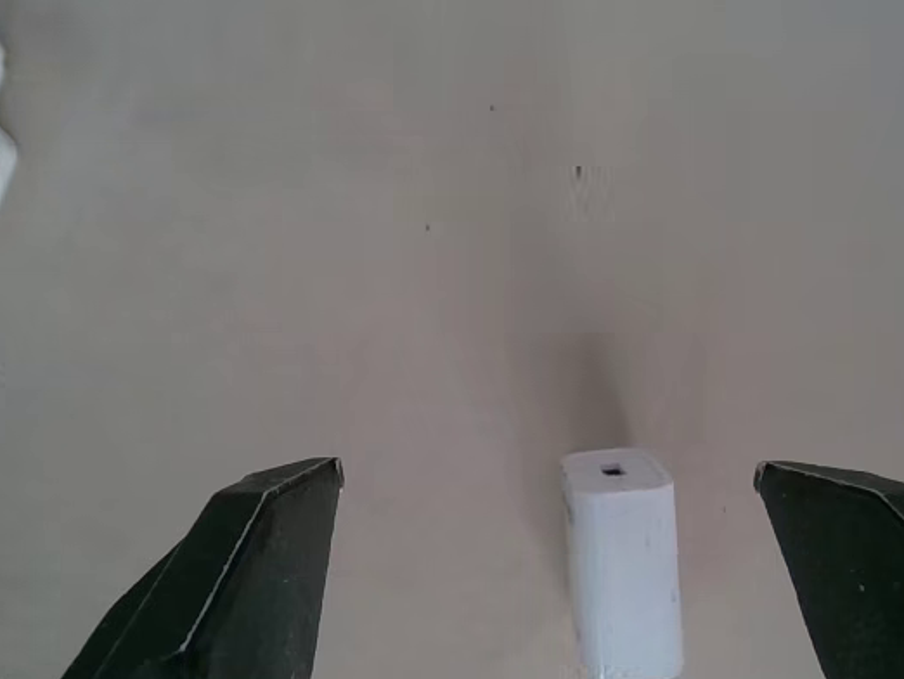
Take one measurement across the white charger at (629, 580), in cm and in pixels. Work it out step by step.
Physical size ≈ 2.3 cm
Edge pixels: (571, 584), (678, 577)
Apparent size = sqrt((678 - 571)^2 + (584 - 577)^2) = 107 px
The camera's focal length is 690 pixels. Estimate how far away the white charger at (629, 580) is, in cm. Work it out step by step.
Depth = focal length * physical size / apparent size = 690 * 2.3 / 107 = 14.8 cm
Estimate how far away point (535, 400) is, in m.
0.173
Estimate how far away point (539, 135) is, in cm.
16.0
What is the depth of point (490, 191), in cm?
16.2
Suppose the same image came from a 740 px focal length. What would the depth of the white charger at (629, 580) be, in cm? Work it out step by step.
Depth = focal length * physical size / apparent size = 740 * 2.3 / 107 = 15.9 cm
